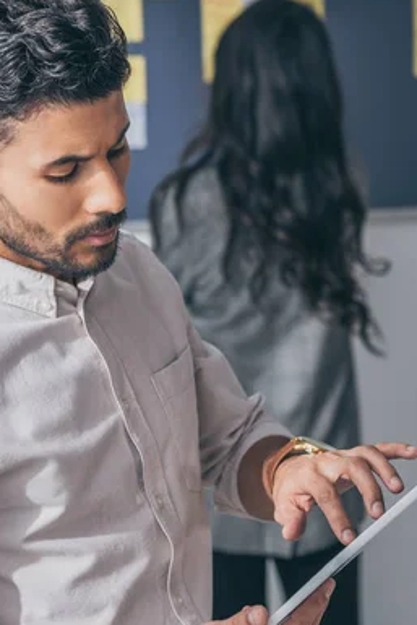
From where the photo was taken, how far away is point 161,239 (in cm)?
242

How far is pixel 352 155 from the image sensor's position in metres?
2.76

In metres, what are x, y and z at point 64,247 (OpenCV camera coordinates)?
(-0.14, -0.06, 1.25)

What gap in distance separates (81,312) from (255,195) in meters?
1.09

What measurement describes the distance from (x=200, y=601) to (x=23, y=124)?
545 millimetres

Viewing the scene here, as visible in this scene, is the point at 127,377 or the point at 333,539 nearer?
the point at 127,377

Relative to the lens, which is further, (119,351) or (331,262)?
(331,262)

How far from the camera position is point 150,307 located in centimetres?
148

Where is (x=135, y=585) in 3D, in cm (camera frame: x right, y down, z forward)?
(-7, 27, 131)

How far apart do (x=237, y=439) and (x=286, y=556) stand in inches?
36.3

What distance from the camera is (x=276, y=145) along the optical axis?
7.94ft

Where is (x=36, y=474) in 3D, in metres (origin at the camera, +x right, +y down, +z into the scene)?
(-0.16, 0.15, 1.26)

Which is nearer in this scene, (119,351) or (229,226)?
(119,351)

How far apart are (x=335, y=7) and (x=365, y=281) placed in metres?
0.56

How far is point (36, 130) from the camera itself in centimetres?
121

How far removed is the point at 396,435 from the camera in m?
2.83

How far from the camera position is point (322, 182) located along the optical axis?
2507 millimetres

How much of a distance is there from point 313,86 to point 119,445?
4.15 ft

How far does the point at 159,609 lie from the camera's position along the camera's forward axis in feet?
4.38

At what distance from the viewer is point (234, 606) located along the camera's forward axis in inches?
95.0

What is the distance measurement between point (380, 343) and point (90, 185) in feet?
5.41
